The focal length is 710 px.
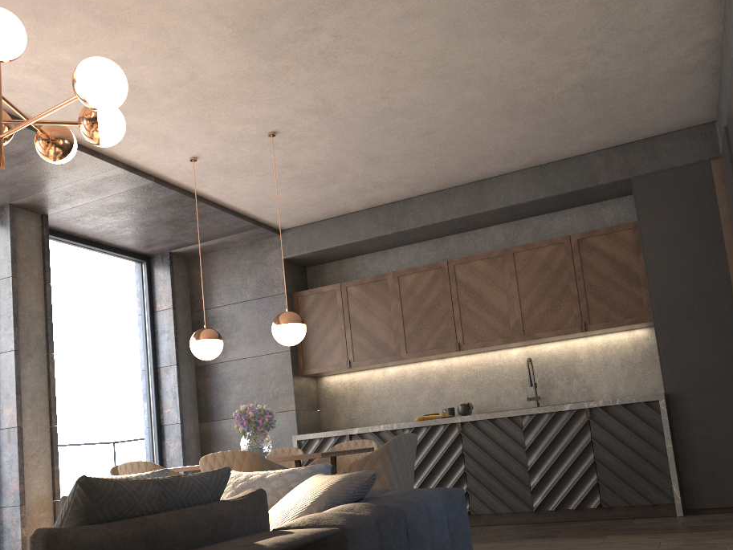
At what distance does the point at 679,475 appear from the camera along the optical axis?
541cm

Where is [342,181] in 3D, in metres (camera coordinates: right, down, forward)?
(-0.21, -0.80, 6.23)

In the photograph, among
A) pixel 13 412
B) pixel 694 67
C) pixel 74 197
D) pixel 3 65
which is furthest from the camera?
pixel 74 197

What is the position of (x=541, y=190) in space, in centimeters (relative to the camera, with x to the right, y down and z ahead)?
(153, -73, 630)

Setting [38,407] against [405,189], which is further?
[405,189]

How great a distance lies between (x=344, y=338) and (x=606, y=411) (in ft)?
8.56

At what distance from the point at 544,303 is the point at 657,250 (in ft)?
3.32

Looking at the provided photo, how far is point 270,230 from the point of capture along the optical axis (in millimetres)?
7207

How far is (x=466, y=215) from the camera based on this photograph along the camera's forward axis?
6.55 metres

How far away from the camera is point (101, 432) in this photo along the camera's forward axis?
257 inches

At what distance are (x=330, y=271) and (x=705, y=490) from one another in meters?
4.14

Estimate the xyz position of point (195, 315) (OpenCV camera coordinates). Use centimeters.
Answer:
(-185, 44, 767)

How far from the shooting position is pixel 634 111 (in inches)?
215

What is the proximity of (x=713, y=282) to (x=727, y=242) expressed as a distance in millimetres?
329

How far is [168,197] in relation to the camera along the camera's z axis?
19.9ft

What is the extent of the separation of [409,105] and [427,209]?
1818 millimetres

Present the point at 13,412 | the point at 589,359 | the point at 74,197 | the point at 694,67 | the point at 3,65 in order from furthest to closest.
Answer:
the point at 589,359 > the point at 74,197 > the point at 13,412 > the point at 694,67 > the point at 3,65

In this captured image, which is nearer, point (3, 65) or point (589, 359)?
point (3, 65)

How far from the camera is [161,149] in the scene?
208 inches

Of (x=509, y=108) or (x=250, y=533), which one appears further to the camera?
(x=509, y=108)

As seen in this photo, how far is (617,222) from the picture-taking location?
644 cm

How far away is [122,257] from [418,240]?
9.91ft

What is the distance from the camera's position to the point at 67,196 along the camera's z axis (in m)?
5.81
